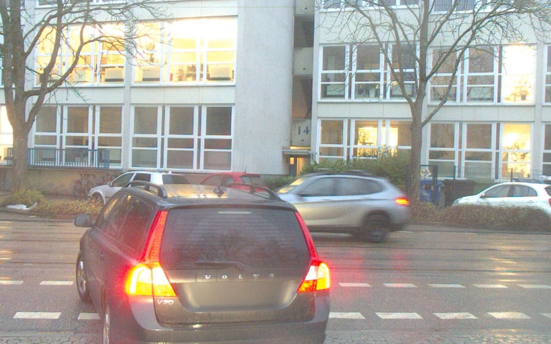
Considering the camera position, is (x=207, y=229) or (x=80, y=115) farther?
(x=80, y=115)

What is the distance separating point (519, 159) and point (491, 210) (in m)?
13.4

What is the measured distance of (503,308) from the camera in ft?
28.2

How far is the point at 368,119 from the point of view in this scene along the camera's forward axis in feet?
114

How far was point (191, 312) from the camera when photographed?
4.83 m

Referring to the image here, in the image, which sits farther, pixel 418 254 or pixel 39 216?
pixel 39 216

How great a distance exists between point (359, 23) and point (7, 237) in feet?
80.9

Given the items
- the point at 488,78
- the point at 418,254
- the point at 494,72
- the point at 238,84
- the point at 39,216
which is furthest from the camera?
the point at 488,78

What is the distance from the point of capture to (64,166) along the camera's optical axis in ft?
105

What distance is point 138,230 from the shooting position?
4.81 meters

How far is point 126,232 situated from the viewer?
15.7 feet

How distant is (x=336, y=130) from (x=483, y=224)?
17794 mm

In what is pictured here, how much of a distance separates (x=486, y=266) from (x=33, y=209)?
44.6ft

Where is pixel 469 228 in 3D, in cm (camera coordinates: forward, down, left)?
(2076, 166, -593)

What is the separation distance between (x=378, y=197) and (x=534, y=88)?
21.5 metres

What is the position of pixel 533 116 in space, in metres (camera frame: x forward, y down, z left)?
(33.81, -2.63, -12.84)

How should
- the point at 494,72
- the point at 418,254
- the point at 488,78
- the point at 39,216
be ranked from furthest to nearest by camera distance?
the point at 488,78 > the point at 494,72 > the point at 39,216 > the point at 418,254

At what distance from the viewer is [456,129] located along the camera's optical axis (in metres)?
35.0

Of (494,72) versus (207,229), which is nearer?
(207,229)

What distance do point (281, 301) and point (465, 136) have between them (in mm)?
31340

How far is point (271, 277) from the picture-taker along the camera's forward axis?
16.7 feet

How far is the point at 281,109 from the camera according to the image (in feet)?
115

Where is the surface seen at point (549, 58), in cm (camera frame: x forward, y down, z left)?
(3380, -536, -1359)
